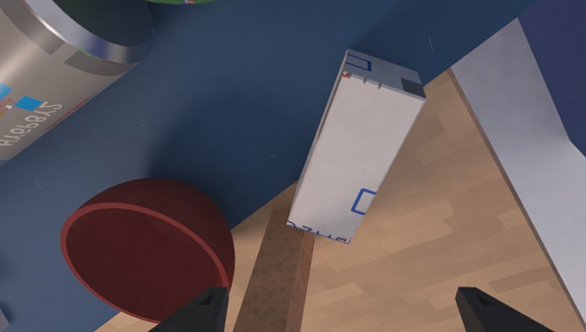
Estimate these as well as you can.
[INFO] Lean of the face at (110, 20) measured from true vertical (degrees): 0
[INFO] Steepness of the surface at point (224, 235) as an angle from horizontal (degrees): 76
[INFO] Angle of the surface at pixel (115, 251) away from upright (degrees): 21
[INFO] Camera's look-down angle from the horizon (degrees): 56
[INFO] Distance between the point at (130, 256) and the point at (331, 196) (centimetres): 12.8
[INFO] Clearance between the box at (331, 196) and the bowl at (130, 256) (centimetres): 3.0
